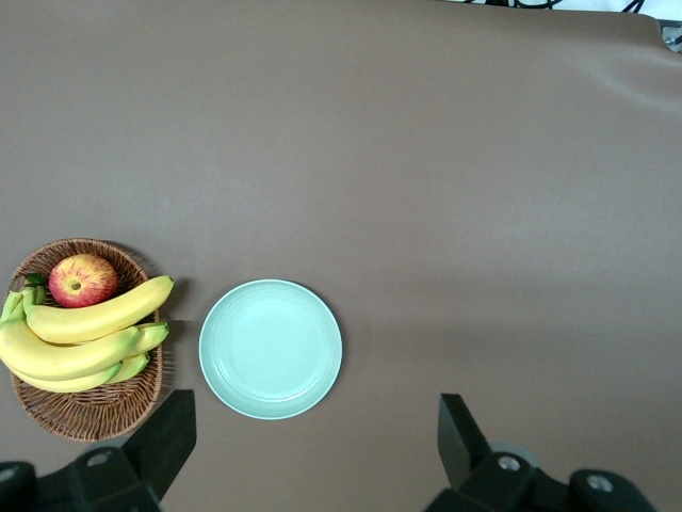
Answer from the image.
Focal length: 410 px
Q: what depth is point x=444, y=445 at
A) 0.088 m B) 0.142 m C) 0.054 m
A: B)
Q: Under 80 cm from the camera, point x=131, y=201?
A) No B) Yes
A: B)
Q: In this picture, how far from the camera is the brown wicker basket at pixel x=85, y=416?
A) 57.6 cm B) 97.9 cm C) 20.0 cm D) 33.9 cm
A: A)
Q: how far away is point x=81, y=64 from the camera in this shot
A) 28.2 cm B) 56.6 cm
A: B)
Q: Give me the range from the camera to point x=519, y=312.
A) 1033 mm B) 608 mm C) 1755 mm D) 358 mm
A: B)
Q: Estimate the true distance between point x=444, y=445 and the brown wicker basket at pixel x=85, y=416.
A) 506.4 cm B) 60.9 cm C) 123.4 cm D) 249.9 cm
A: B)
